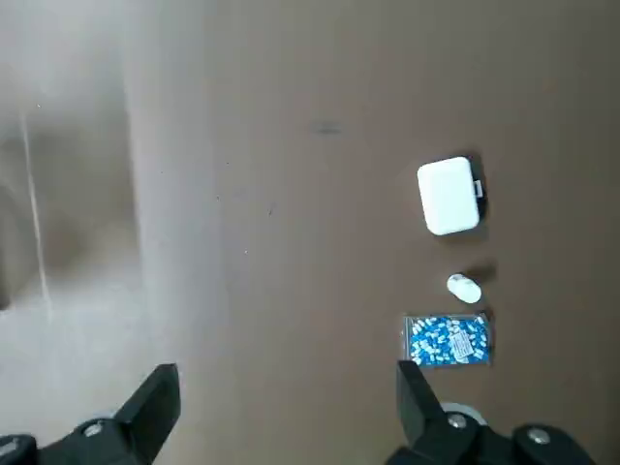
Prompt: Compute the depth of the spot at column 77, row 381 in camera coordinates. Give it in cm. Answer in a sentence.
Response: The distance from the camera to the spot at column 77, row 381 comes out to 62.5 cm.

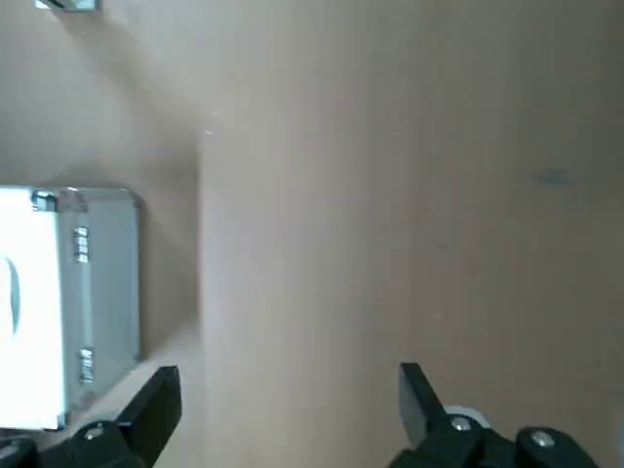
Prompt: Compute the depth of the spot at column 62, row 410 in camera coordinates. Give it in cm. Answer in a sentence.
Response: The distance from the camera to the spot at column 62, row 410 comes out to 37.8 cm.

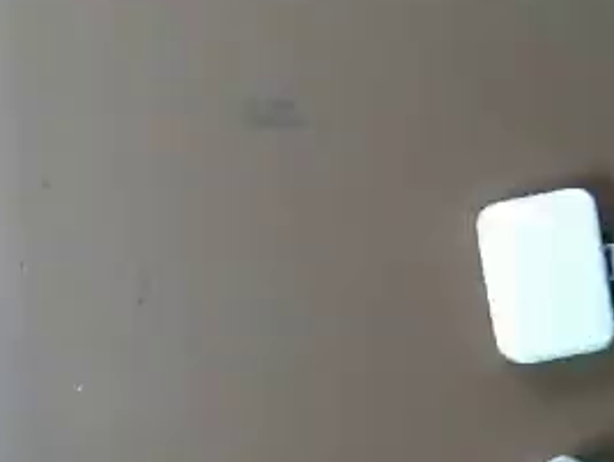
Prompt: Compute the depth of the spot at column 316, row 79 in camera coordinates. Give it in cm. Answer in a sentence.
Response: The distance from the camera to the spot at column 316, row 79 comes out to 61.7 cm.

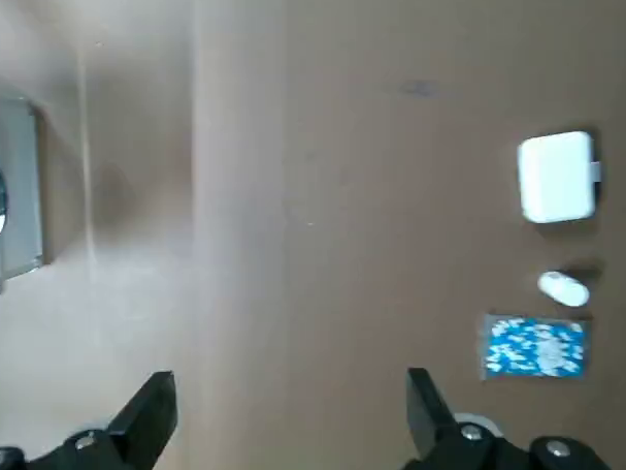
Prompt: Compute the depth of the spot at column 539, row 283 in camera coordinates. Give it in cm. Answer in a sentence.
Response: The distance from the camera to the spot at column 539, row 283 comes out to 54.1 cm.

